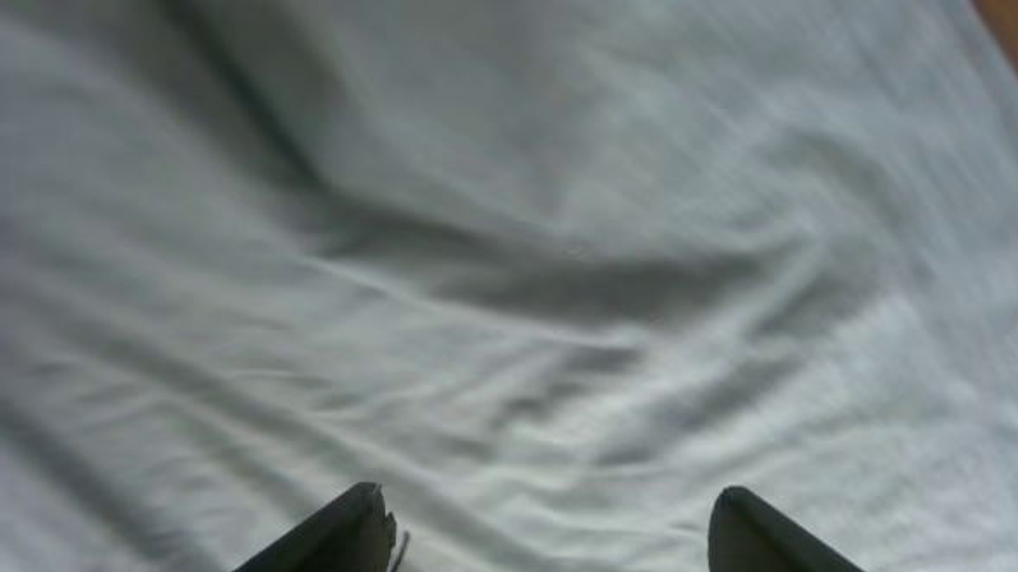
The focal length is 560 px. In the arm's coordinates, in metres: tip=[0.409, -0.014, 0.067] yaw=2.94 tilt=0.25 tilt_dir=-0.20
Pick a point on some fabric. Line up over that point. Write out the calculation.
Fabric: pixel (659, 256)
Going straight down, the gripper lands at: (613, 323)
Error right in the image ≈ 0.011 m
Error up in the image ≈ 0.022 m
Image right, in the arm's axes = (cos(yaw), sin(yaw)) = (cos(2.94), sin(2.94)) = (-0.980, 0.200)
Image up, in the arm's axes = (-sin(yaw), cos(yaw)) = (-0.200, -0.980)
Move = error right × image right + error up × image up = 0.011 × (-0.980, 0.200) + 0.022 × (-0.200, -0.980) = (-0.015, -0.019) m
Goal = tip + move = (0.409, -0.014) + (-0.015, -0.019) = (0.394, -0.033) m
Distance to move = √((-0.015)² + (-0.019)²) = 0.024 m
Lined up to begin with (within 0.02 m)? 0.024 ≥ 0.02, so no
